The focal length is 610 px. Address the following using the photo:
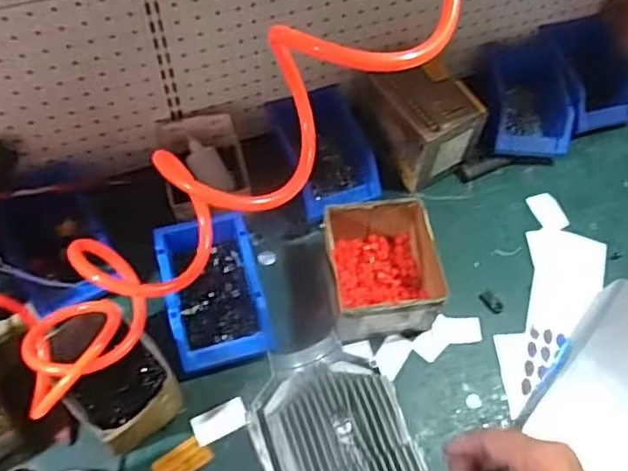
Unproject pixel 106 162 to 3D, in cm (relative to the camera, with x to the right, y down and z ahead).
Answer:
(-29.4, -10.2, 87.1)

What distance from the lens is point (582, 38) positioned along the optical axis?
0.966 meters

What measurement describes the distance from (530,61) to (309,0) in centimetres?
42.6

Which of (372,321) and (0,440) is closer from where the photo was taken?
(0,440)

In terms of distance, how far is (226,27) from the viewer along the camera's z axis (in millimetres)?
761

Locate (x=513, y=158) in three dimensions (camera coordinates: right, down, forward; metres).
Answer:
(0.314, -0.121, 0.956)

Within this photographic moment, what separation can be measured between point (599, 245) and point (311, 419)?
54.7 centimetres

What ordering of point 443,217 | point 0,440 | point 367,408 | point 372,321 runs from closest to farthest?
point 367,408 < point 0,440 < point 372,321 < point 443,217

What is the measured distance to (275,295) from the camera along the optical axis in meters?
0.844

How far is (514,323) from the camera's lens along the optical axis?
81.0cm

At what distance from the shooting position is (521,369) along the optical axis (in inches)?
30.90

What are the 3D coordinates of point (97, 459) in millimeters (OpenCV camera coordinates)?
(-252, 261, 710)

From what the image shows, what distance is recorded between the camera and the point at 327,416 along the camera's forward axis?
0.563m

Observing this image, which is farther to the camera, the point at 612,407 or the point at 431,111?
the point at 431,111

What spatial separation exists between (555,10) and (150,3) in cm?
63.2

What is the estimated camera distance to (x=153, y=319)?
2.452 ft

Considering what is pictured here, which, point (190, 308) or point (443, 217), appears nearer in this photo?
point (190, 308)

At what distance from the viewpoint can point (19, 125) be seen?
76.8 centimetres

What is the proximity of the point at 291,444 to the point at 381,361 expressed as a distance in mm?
261

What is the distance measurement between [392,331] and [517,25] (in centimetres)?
53.0

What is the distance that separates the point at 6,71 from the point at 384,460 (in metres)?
0.585

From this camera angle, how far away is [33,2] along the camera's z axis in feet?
2.108

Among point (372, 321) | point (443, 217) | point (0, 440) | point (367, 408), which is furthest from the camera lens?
point (443, 217)
